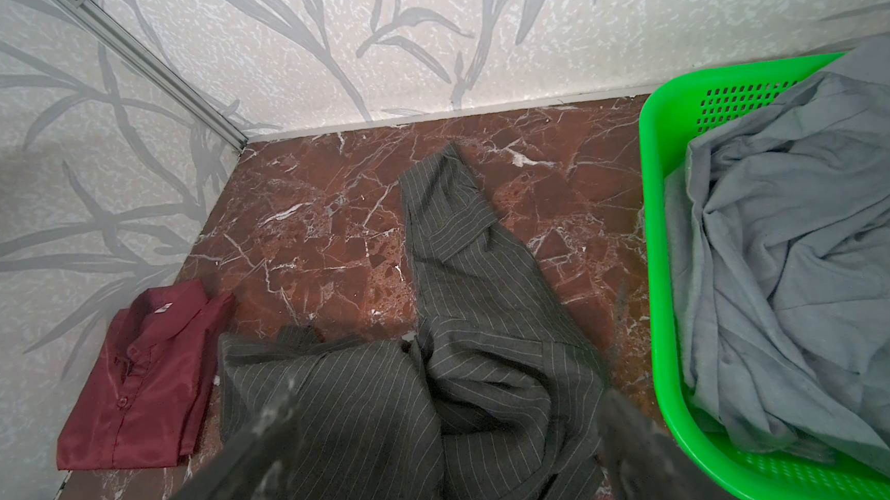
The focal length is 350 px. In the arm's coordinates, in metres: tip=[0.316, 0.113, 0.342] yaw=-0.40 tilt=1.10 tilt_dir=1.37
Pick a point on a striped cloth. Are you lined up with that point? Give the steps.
Striped cloth: at (490, 433)
Going straight down, the gripper lands at: (556, 444)
Error right in the image ≈ -0.065 m
Error up in the image ≈ 0.010 m
Image right, in the arm's axes = (cos(yaw), sin(yaw)) = (cos(-0.40), sin(-0.40)) = (0.921, -0.389)
Image up, in the arm's axes = (-sin(yaw), cos(yaw)) = (0.389, 0.921)
Move = error right · image right + error up · image up = -0.065 · (0.921, -0.389) + 0.010 · (0.389, 0.921) = (-0.056, 0.034) m
Goal = tip + move = (0.316, 0.113) + (-0.056, 0.034) = (0.260, 0.147) m
Length of the move = √((-0.056)² + 0.034²) = 0.066 m
Lined up (within 0.02 m)? 0.066 ≥ 0.02, so no
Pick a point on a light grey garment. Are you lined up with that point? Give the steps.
Light grey garment: at (808, 242)
Going straight down, the gripper lands at: (556, 444)
Error right in the image ≈ 0.258 m
Error up in the image ≈ 0.146 m
Image right, in the arm's axes = (cos(yaw), sin(yaw)) = (cos(-0.40), sin(-0.40)) = (0.921, -0.389)
Image up, in the arm's axes = (-sin(yaw), cos(yaw)) = (0.389, 0.921)
Move = error right · image right + error up · image up = 0.258 · (0.921, -0.389) + 0.146 · (0.389, 0.921) = (0.294, 0.034) m
Goal = tip + move = (0.316, 0.113) + (0.294, 0.034) = (0.610, 0.147) m
Length of the move = √(0.294² + 0.034²) = 0.296 m
Lined up (within 0.02 m)? 0.296 ≥ 0.02, so no
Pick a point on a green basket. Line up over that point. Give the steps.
Green basket: at (784, 484)
Going straight down, the gripper lands at: (556, 444)
Error right in the image ≈ 0.149 m
Error up in the image ≈ -0.025 m
Image right, in the arm's axes = (cos(yaw), sin(yaw)) = (cos(-0.40), sin(-0.40)) = (0.921, -0.389)
Image up, in the arm's axes = (-sin(yaw), cos(yaw)) = (0.389, 0.921)
Move = error right · image right + error up · image up = 0.149 · (0.921, -0.389) + (-0.025) · (0.389, 0.921) = (0.128, -0.081) m
Goal = tip + move = (0.316, 0.113) + (0.128, -0.081) = (0.444, 0.032) m
Length of the move = √(0.128² + (-0.081)²) = 0.151 m
Lined up already (within 0.02 m)? 0.151 ≥ 0.02, so no
